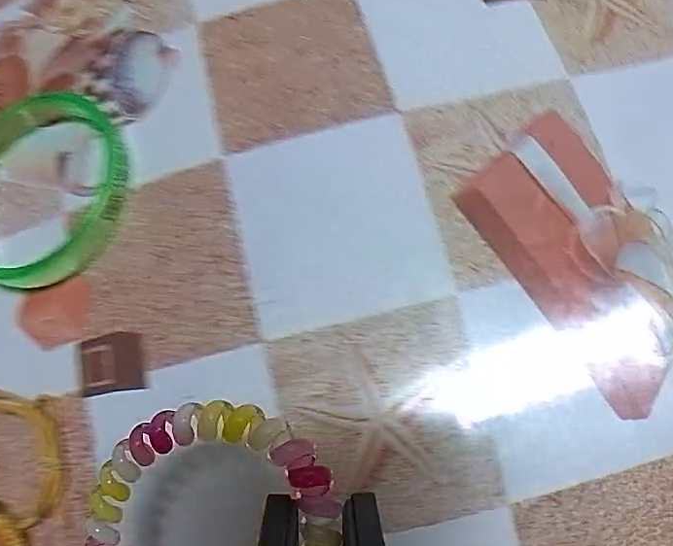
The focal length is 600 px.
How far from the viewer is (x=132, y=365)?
7.46 inches

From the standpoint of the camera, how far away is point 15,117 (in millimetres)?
224

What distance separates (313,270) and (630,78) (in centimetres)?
13.7

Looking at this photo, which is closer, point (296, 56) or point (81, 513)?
point (81, 513)

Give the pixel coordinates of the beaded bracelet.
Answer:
(201, 506)

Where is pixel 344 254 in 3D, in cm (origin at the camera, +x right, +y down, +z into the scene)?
(0.3, -0.6, 19.2)

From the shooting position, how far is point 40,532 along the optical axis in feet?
0.579

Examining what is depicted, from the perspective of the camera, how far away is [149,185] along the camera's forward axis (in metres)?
0.207

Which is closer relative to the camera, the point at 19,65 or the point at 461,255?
the point at 461,255

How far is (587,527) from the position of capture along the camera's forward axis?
0.524ft

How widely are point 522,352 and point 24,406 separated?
171 millimetres

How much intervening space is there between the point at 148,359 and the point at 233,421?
0.246 feet

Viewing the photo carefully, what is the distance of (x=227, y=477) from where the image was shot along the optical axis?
0.572 ft

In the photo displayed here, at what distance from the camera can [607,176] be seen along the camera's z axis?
0.616 ft

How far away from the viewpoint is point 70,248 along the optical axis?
19.1 centimetres

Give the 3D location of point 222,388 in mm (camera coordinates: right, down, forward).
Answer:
(-36, 36, 184)

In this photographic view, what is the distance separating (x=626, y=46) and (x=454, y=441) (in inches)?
6.33
